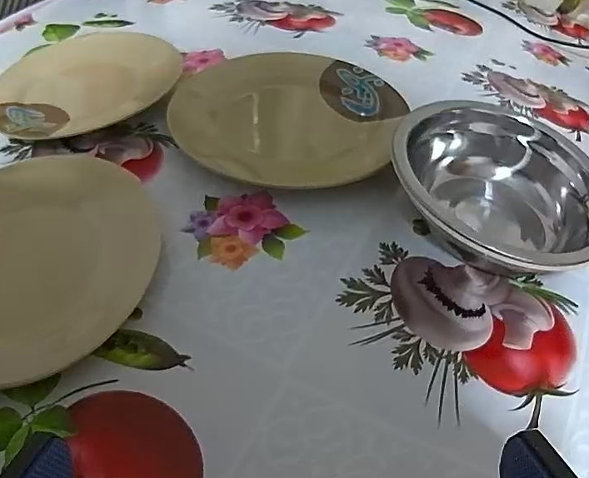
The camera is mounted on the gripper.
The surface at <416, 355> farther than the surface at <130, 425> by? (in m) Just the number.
0.031

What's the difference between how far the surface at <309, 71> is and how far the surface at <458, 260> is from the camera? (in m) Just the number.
0.093

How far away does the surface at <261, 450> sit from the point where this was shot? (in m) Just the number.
0.186

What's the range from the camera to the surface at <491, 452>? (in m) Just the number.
0.188

